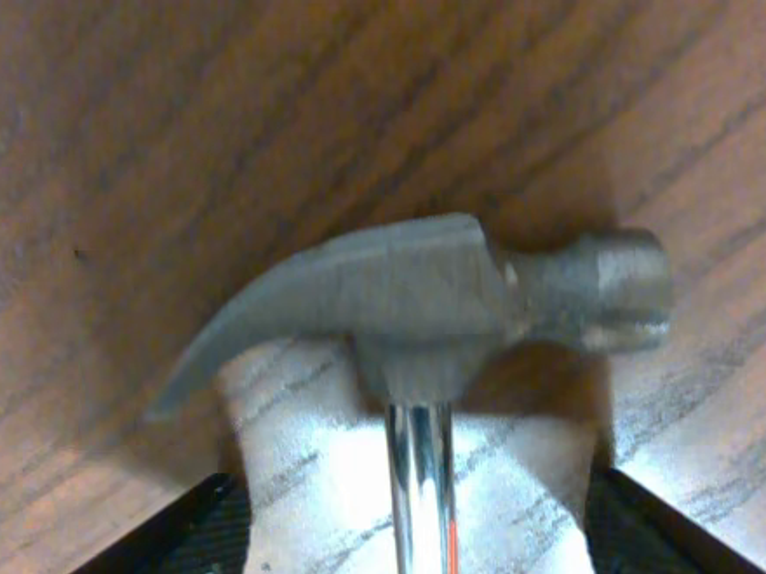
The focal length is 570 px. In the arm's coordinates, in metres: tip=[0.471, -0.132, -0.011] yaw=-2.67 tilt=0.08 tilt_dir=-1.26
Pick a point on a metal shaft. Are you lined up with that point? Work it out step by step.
Metal shaft: at (418, 425)
Where the gripper would land: (406, 517)
Offset right in the image ≈ 0.002 m
Offset up in the image ≈ 0.021 m
Image right, in the arm's axes = (cos(yaw), sin(yaw)) = (cos(-2.67), sin(-2.67)) = (-0.891, -0.454)
Image up, in the arm's axes = (-sin(yaw), cos(yaw)) = (0.454, -0.891)
Move = offset right * image right + offset up * image up = 0.002 * (-0.891, -0.454) + 0.021 * (0.454, -0.891) = (0.008, -0.020) m
New position = tip + move = (0.471, -0.132) + (0.008, -0.020) = (0.479, -0.152) m
Length of the move = sqrt(0.008^2 + (-0.020)^2) = 0.022 m
Lined up (within 0.02 m)? 0.022 >= 0.02, so no
